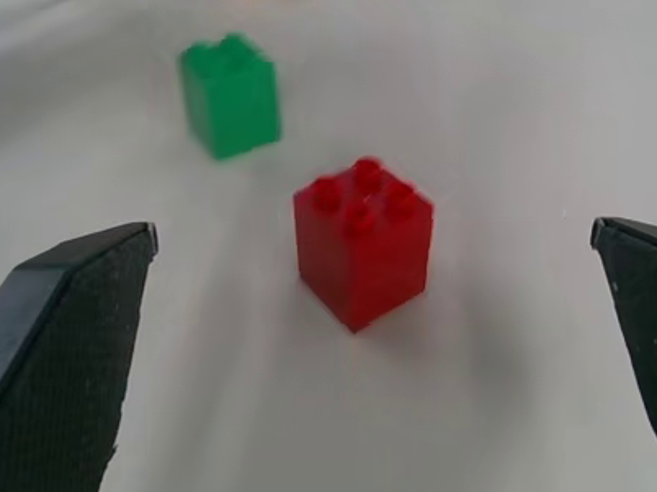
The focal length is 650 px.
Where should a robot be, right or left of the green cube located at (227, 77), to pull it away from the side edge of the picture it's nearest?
right
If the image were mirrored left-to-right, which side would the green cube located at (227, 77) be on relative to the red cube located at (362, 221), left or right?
right
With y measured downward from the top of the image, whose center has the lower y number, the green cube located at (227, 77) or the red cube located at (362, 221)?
the green cube
